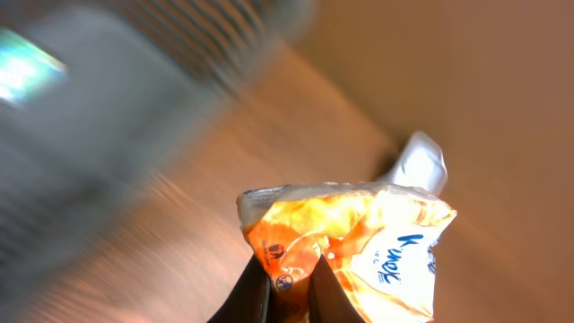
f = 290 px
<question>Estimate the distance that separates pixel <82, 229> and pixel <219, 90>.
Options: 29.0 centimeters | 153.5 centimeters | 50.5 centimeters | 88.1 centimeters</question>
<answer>29.0 centimeters</answer>
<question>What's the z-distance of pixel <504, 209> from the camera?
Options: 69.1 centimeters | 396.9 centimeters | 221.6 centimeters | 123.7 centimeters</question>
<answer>69.1 centimeters</answer>
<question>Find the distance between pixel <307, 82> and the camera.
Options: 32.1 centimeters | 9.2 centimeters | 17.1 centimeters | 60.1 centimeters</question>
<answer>60.1 centimeters</answer>
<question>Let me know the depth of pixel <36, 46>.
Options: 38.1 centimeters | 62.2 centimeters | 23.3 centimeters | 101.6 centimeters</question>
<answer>38.1 centimeters</answer>
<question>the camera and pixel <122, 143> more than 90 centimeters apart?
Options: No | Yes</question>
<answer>No</answer>
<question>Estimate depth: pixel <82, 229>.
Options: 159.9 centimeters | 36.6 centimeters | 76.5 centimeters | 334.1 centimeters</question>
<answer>36.6 centimeters</answer>
